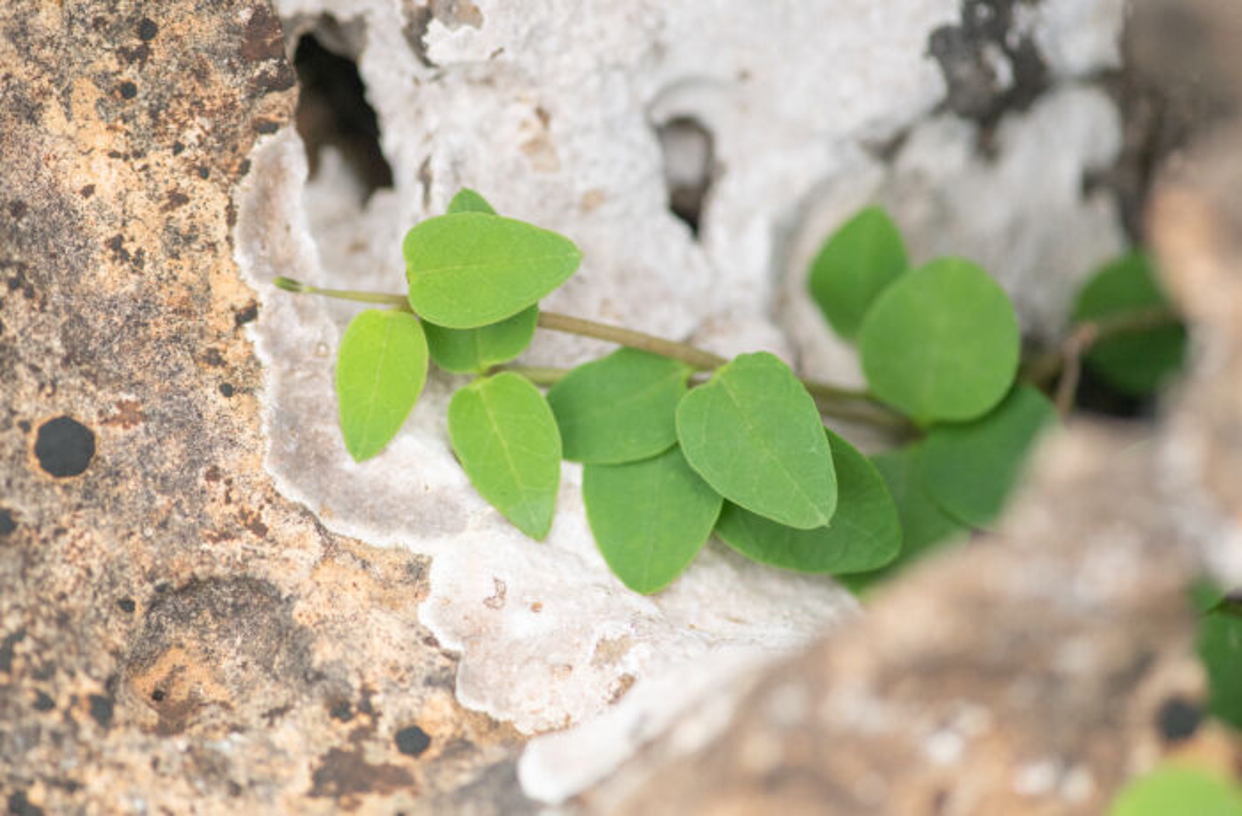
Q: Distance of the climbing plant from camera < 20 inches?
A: yes
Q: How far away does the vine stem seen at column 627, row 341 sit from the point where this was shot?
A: roughly 10.1 inches
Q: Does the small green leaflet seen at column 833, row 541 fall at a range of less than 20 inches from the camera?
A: yes
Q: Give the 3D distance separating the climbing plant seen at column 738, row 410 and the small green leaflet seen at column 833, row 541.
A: roughly 1.0 inches
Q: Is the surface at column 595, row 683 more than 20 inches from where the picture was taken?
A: no
